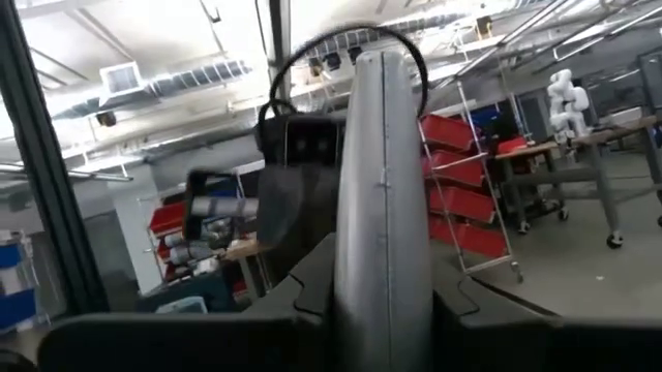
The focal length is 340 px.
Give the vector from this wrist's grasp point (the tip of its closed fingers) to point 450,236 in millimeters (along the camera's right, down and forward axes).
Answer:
(1023, 402, 2820)

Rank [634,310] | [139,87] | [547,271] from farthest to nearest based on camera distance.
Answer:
[139,87]
[547,271]
[634,310]

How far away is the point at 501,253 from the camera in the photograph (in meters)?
2.788

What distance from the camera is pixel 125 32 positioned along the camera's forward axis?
305.8 cm

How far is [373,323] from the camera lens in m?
0.062

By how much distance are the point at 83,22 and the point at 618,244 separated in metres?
4.893

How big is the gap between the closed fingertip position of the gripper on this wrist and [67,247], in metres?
0.517

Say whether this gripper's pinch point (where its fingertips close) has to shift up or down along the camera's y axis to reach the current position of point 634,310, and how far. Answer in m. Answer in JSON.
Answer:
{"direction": "down", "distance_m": 0.690}

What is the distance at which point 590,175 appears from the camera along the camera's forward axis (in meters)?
2.836

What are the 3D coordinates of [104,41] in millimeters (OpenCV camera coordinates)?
(-2125, -1368, 3098)

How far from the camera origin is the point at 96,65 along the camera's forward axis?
3.385m

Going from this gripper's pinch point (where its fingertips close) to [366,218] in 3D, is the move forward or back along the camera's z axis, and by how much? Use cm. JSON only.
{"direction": "back", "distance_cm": 4.0}

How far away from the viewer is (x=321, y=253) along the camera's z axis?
0.087m

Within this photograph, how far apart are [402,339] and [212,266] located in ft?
7.963

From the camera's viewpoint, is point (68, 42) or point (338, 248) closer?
point (338, 248)

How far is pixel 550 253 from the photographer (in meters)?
3.037

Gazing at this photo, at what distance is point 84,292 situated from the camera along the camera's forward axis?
45.8 centimetres

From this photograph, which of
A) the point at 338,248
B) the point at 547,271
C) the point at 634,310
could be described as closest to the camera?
the point at 338,248

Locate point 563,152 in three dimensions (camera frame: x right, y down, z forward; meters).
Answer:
(2.029, -0.315, 2.920)

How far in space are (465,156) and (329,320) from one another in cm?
291.1

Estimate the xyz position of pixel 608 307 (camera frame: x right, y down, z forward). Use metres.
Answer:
(1.677, 0.725, 2.014)

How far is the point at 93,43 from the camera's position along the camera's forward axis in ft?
10.142

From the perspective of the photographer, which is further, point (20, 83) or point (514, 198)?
point (514, 198)

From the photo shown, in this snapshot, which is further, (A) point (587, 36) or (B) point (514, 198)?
(A) point (587, 36)

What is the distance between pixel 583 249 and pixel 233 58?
383.2 cm

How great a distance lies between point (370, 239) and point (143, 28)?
3.761 meters

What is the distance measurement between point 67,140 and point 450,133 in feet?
13.742
